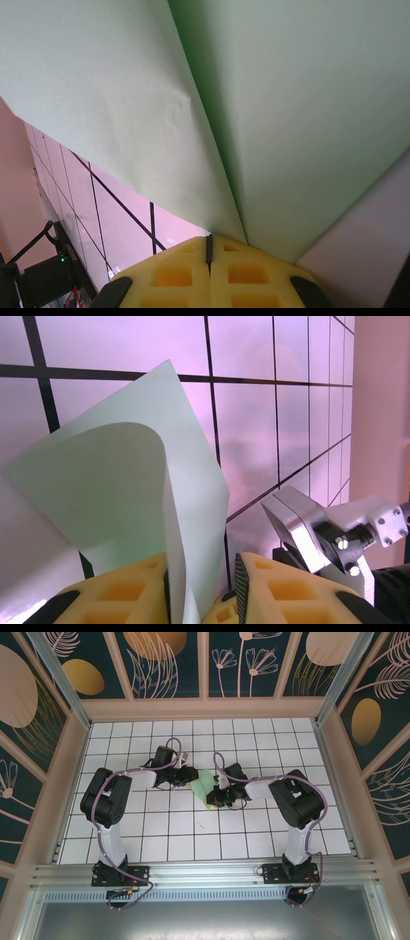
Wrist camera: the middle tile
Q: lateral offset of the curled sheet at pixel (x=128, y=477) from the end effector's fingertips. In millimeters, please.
left: 36
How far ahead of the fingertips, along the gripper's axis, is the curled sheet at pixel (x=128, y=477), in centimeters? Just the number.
3.4
